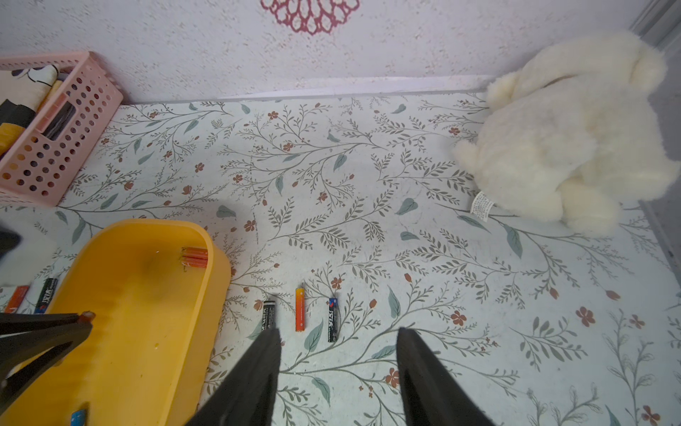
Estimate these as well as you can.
1. Estimate how much forward motion is left before the fingertips draw level with the dark thin cylindrical battery at <268, 305>.
About 0.136 m
2. The orange battery at <299, 290>: how far in front of the fingers, along the direction the hand points?
About 0.149 m
3. Which way and how far, horizontally and vertically, to line the fingers up with the shallow yellow-orange plastic storage box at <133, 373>?
0.232 m left, then 0.188 m down
4. Quick one: is the orange battery at <299, 290> leftward of the tool tip? (Y/N)
Y
5. How far to the left or right of where the gripper is pointing is the dark thin cylindrical battery at <268, 305>?
0.082 m left
6. Forward gap along the gripper's axis between gripper tips and the shallow yellow-orange plastic storage box?
About 0.098 m
